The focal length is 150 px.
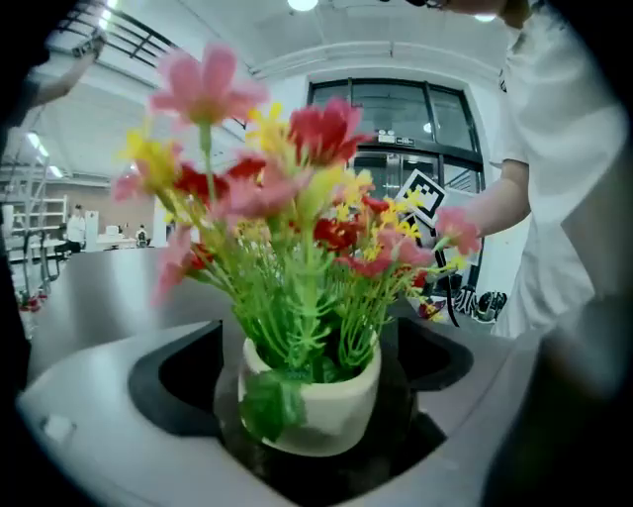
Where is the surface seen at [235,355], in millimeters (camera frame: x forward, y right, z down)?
(132, -88, 115)

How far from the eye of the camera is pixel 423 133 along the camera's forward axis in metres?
1.99

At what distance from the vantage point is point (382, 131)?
2.07 metres

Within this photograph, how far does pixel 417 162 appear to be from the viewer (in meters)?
2.07

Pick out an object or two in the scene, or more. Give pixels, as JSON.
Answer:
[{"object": "bendy flowers", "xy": [296, 178]}]

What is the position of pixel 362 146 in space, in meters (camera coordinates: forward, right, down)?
(2.288, 0.822, -1.877)

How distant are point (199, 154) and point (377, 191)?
146.71 inches

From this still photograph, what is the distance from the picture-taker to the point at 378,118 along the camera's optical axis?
2.20 metres

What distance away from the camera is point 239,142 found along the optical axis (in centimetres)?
230.4

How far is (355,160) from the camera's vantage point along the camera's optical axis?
2397mm

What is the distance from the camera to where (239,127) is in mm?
2173

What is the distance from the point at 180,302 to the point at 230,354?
0.16 m

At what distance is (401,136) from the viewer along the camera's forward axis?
6.927 feet
